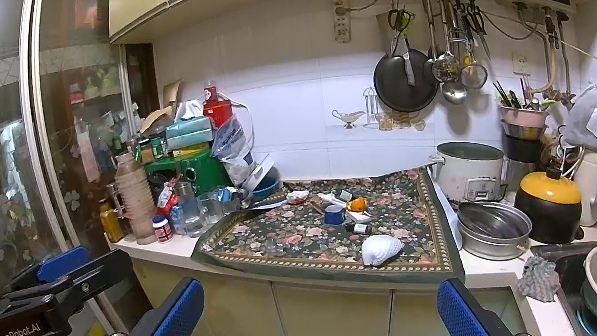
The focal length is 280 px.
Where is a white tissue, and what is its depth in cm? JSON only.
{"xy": [377, 248], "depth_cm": 62.9}
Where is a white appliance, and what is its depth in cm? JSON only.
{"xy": [467, 172], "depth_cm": 75.1}
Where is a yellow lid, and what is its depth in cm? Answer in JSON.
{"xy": [560, 191], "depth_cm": 55.8}
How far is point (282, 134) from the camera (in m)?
1.11
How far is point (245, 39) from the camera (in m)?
0.96
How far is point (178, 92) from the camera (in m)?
1.11
